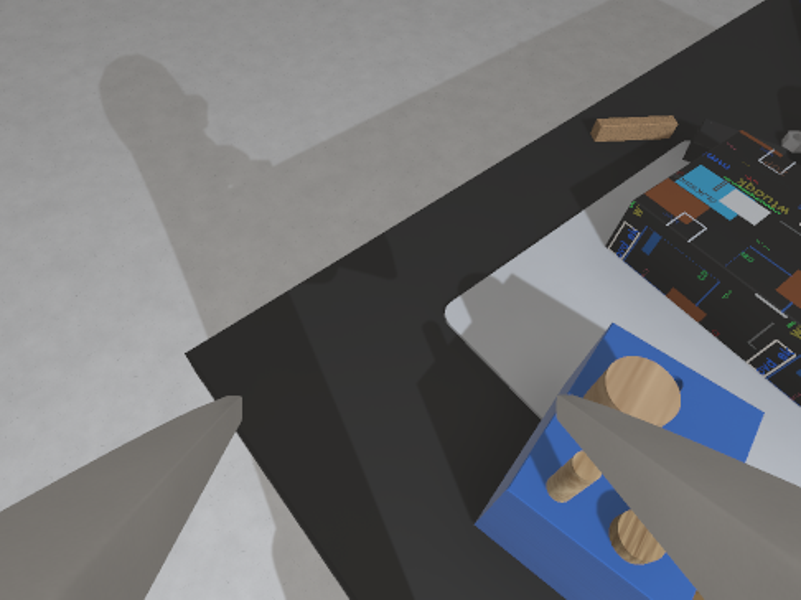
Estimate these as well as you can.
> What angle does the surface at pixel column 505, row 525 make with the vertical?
0°.
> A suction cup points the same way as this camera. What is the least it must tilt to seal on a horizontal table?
33°.
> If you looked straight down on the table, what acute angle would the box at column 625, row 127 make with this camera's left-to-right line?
7°.
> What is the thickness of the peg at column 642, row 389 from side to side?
28 mm.
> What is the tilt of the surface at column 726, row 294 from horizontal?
90°.
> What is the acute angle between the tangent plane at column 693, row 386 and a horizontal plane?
0°.
